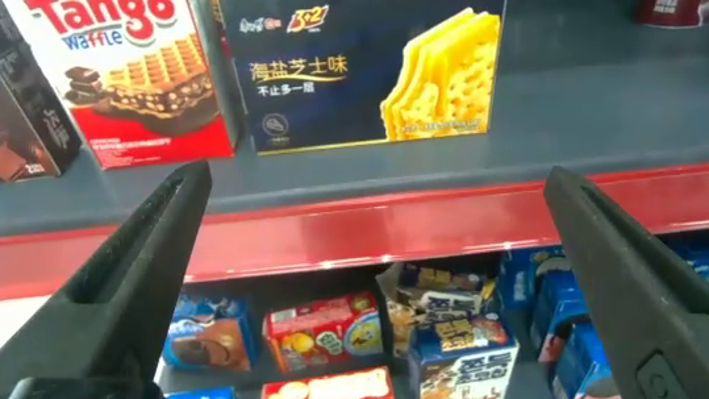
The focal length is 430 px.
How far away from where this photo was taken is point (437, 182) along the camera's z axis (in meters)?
0.26

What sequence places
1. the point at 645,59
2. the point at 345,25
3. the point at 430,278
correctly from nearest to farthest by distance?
the point at 345,25
the point at 645,59
the point at 430,278

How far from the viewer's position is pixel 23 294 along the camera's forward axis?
0.26 metres

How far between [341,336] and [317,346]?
3.6 cm

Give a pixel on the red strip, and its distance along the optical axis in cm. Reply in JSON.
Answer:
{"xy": [450, 231], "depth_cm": 25.5}

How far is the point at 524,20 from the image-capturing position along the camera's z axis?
46.3cm

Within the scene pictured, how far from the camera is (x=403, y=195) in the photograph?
9.78 inches

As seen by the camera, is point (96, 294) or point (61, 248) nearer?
point (96, 294)

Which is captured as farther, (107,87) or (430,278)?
(430,278)

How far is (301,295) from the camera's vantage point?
0.61m

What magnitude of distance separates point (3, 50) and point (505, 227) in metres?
0.33

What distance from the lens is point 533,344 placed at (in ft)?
1.95

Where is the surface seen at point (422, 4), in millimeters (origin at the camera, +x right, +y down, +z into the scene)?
(37, -107, 236)

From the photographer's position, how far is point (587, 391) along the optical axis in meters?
0.49

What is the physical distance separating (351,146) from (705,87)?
0.27m

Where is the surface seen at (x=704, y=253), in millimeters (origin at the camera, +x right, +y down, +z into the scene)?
(436, 67, 543)

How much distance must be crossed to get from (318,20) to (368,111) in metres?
0.06

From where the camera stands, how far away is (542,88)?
331mm
